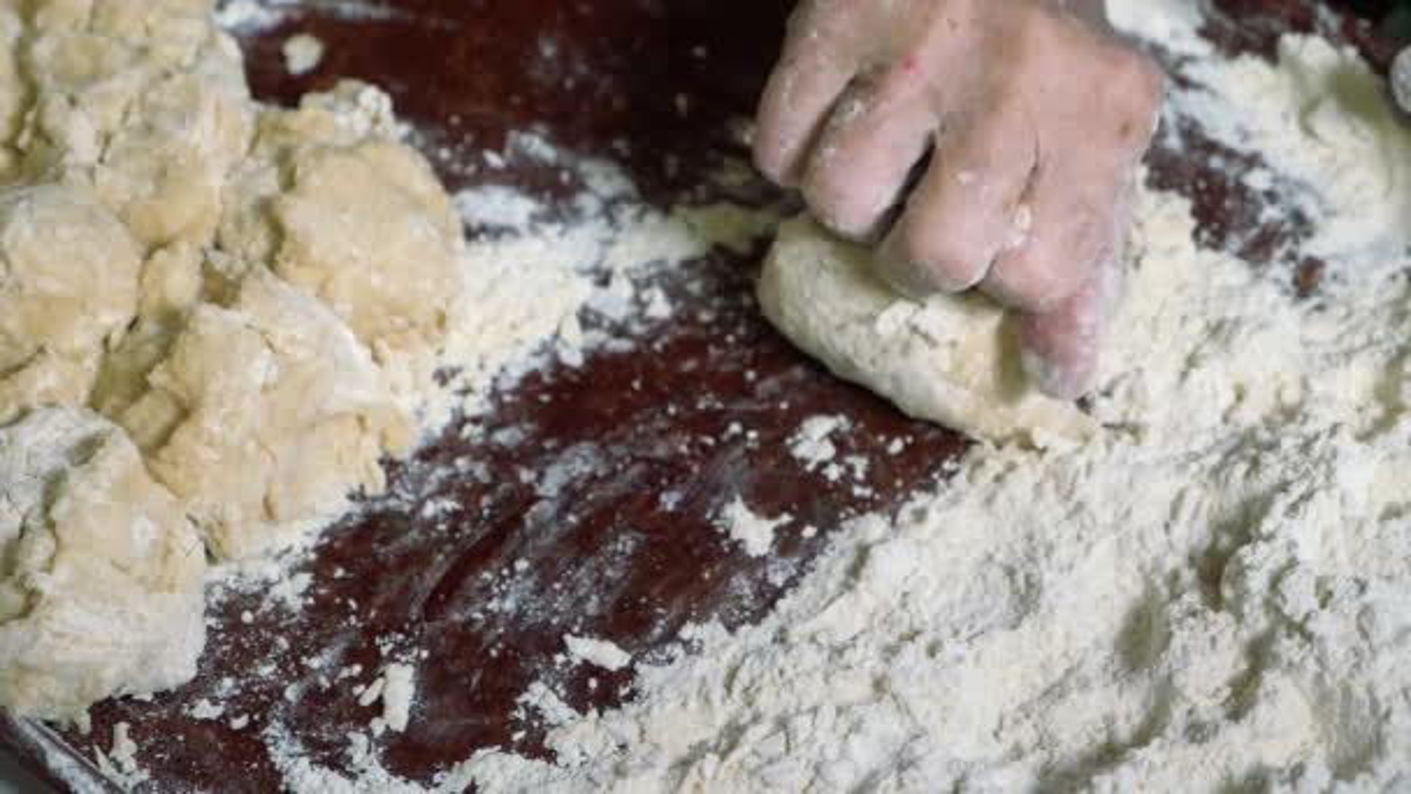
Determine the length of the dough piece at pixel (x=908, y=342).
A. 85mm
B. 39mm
A
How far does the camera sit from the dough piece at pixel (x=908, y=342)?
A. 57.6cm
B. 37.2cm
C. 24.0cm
A
